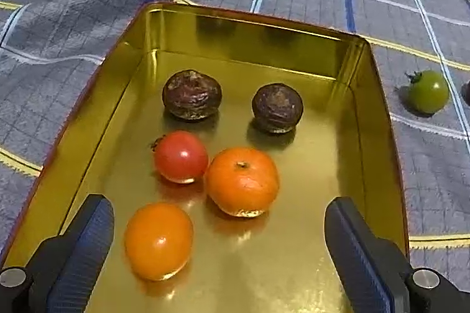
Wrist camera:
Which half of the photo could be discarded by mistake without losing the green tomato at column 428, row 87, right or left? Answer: Left
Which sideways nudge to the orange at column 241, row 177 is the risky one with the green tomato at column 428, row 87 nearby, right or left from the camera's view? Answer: Right
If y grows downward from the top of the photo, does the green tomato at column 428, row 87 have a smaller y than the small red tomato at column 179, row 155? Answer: Yes
